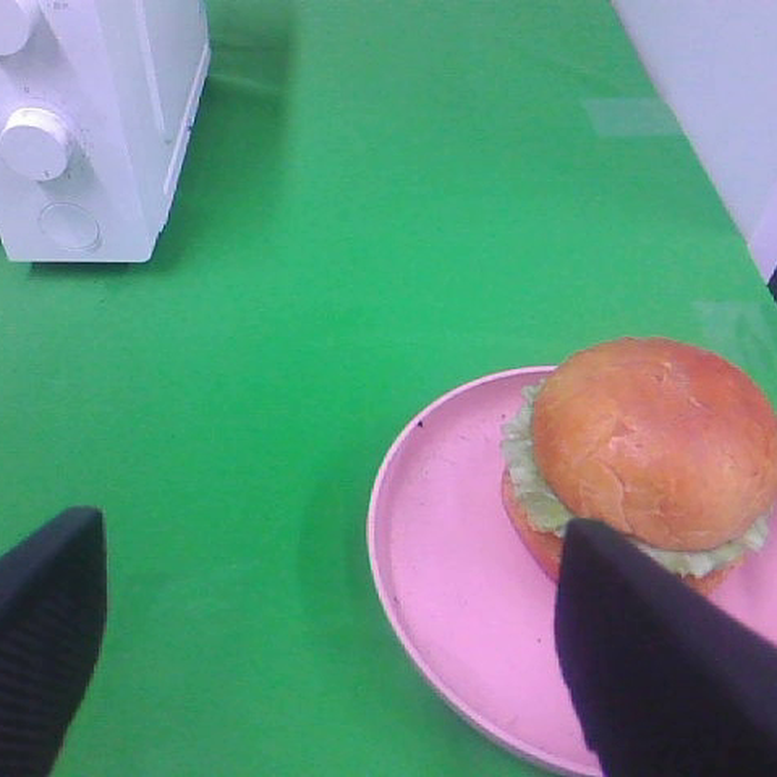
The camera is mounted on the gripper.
<question>State the lateral offset of the burger located at 645,457 with respect to the gripper tips. Use centimetres.</question>
<answer>Right: 12.3 cm.</answer>
<question>Horizontal alignment with the round pink plate located at 447,557 requires moving which way, left or right?</question>
<answer>Right.</answer>
<question>Forward gap along the tool axis between gripper tips and the burger located at 645,457 in centimetres?</question>
<answer>Around 17.9 cm.</answer>
